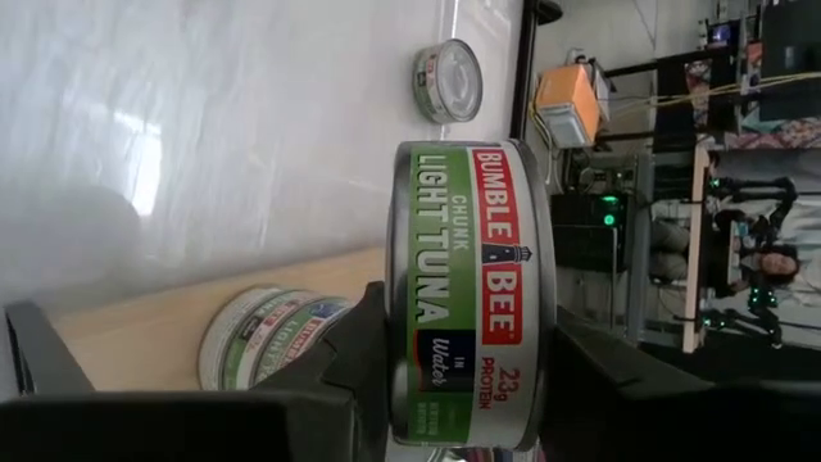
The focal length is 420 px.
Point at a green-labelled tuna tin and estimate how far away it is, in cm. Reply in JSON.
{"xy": [471, 265], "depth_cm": 8.1}
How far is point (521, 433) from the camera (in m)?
0.09
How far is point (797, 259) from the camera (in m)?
2.63
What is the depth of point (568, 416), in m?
0.08
